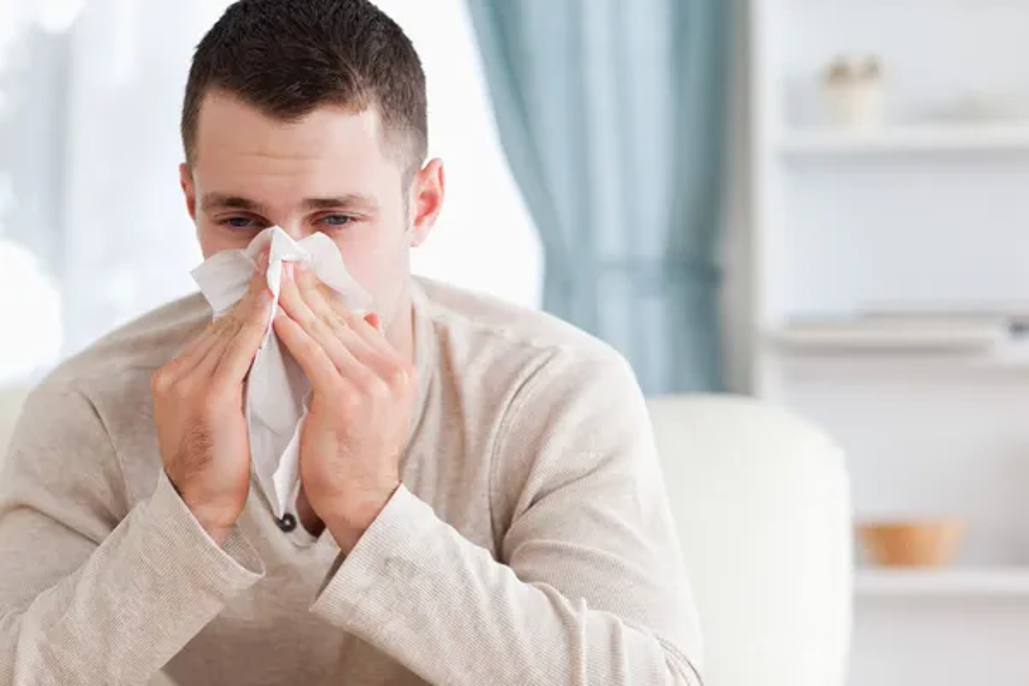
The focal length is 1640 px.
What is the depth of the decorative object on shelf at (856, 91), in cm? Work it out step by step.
Edge pixels: (852, 56), (852, 127)
Real size ≈ 14.1 cm
Size in the image = 127 − 56 = 71 px
Depth = focal length × real size ÷ size in the image = 1640 × 14.1 ÷ 71 = 325.7 cm
